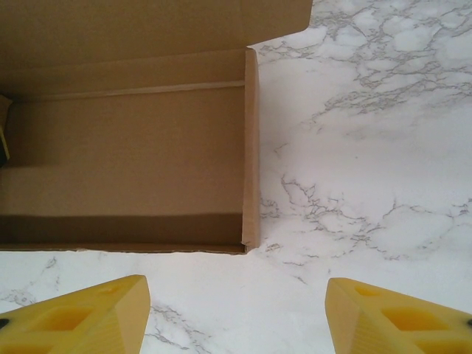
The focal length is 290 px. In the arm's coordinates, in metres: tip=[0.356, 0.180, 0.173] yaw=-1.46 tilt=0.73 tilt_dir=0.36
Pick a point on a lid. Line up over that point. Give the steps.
Lid: at (45, 32)
Where the gripper would land: (280, 272)
Offset right in the picture ≈ -0.148 m
Offset up in the picture ≈ 0.164 m
Picture right, in the arm's axes = (cos(yaw), sin(yaw)) = (cos(-1.46), sin(-1.46)) = (0.111, -0.994)
Picture up, in the arm's axes = (-sin(yaw), cos(yaw)) = (0.994, 0.111)
Move = offset right × picture right + offset up × picture up = -0.148 × (0.111, -0.994) + 0.164 × (0.994, 0.111) = (0.147, 0.165) m
New position = tip + move = (0.356, 0.180) + (0.147, 0.165) = (0.503, 0.345) m
Length of the move = √(0.147² + 0.165²) = 0.221 m
Lined up before the move (within 0.02 m)? 0.221 ≥ 0.02, so no
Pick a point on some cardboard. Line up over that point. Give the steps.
Cardboard: at (131, 133)
Where the gripper would land: (280, 272)
Offset right in the picture ≈ -0.137 m
Offset up in the picture ≈ 0.130 m
Picture right, in the arm's axes = (cos(yaw), sin(yaw)) = (cos(-1.46), sin(-1.46)) = (0.111, -0.994)
Picture up, in the arm's axes = (-sin(yaw), cos(yaw)) = (0.994, 0.111)
Move = offset right × picture right + offset up × picture up = -0.137 × (0.111, -0.994) + 0.130 × (0.994, 0.111) = (0.114, 0.151) m
New position = tip + move = (0.356, 0.180) + (0.114, 0.151) = (0.470, 0.331) m
Length of the move = √(0.114² + 0.151²) = 0.189 m
Lined up before the move (within 0.02 m)? 0.189 ≥ 0.02, so no
